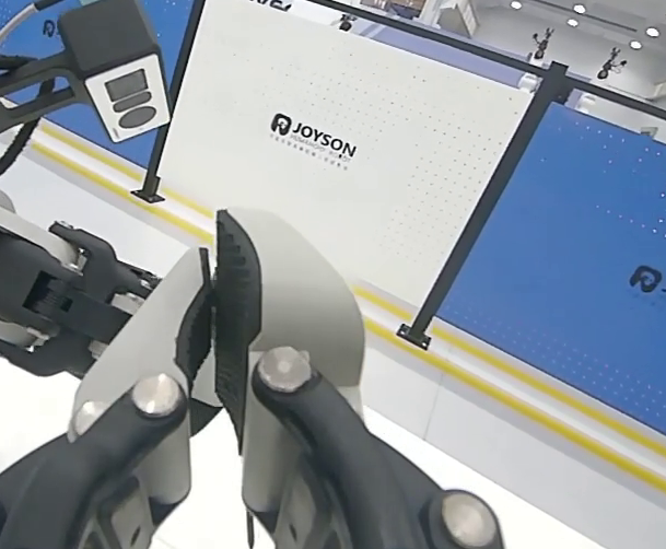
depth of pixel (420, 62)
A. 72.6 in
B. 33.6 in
A
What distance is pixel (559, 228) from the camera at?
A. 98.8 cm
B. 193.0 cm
B
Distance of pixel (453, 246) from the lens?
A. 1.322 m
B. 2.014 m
B
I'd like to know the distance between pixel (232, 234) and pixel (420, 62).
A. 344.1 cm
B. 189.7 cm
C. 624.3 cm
B
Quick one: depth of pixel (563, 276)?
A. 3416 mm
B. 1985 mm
B
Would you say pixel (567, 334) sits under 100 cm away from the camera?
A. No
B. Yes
A
